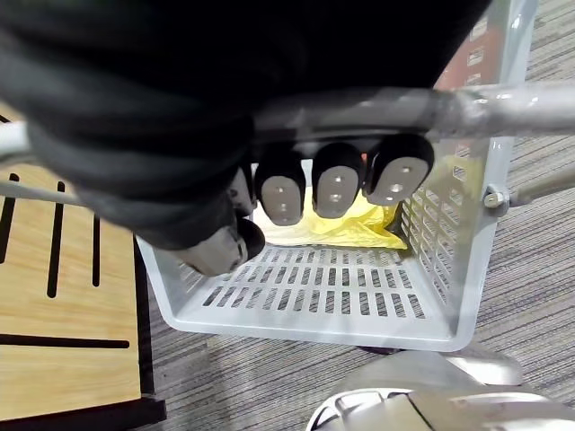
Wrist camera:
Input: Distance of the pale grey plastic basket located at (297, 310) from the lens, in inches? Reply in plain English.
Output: 10.6 inches.
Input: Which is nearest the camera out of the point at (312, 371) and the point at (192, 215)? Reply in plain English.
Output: That's the point at (192, 215).
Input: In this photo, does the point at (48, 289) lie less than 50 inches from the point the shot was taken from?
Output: Yes.
